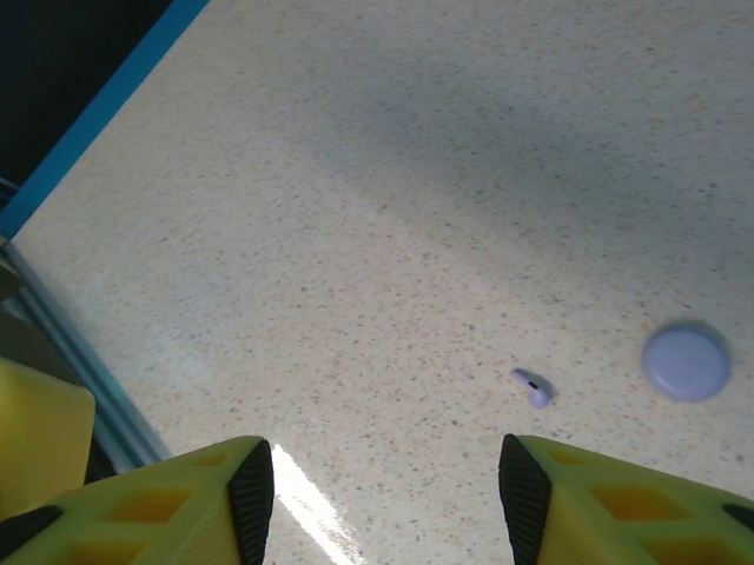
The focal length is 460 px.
- If the gripper moved left, as seen from its wrist camera, would that carry it toward the lavender earbud at pixel 533,387?
= no
- Which word, left or right, makes 'the lavender earbud at pixel 533,387 is not to the ___ of the gripper' false from the camera's view?
= right
